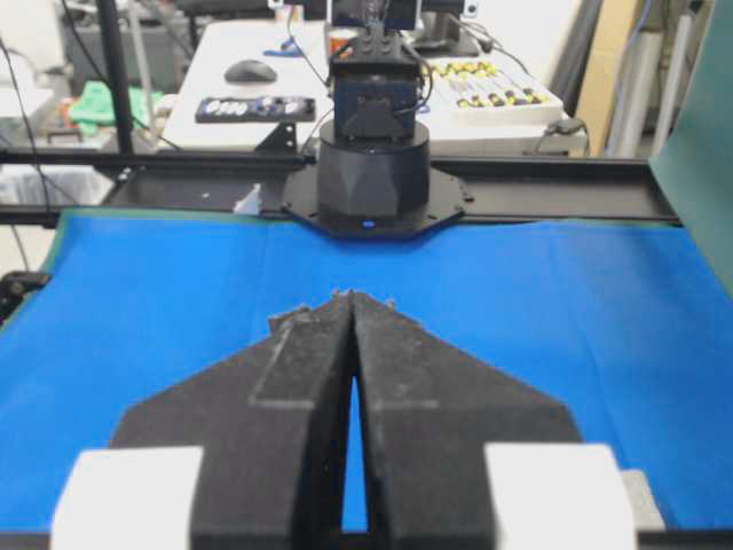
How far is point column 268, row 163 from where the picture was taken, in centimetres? 96.3 centimetres.
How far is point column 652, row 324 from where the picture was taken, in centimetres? 65.2 centimetres.
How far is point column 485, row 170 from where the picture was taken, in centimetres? 93.9 centimetres.
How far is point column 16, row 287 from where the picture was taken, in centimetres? 71.9 centimetres.
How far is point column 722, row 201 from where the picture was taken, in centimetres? 73.0 centimetres.
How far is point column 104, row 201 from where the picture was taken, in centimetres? 89.3 centimetres.
